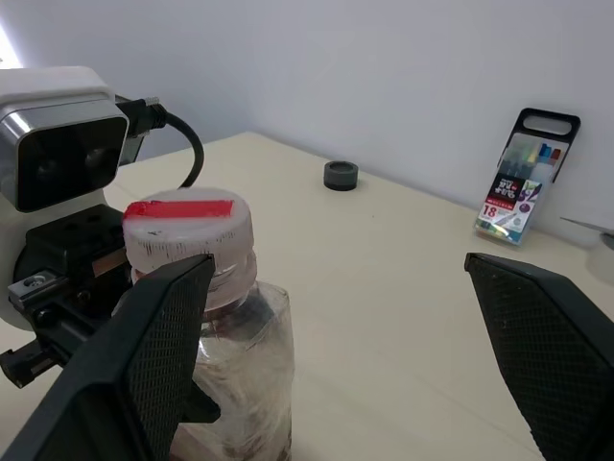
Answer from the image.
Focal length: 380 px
- Of point column 162, row 381 and point column 590, row 221, which has the smaller depth?
= point column 162, row 381
- Estimate depth: point column 114, row 110. In cm, please. Digits only.
= 13.9
- Next, the distance between point column 114, row 110 and point column 162, row 381. In cm, please. Digits only.
= 11.0
- I want to know how far point column 190, row 304 is from the camera. In cm, please. Digits only.
= 8.3
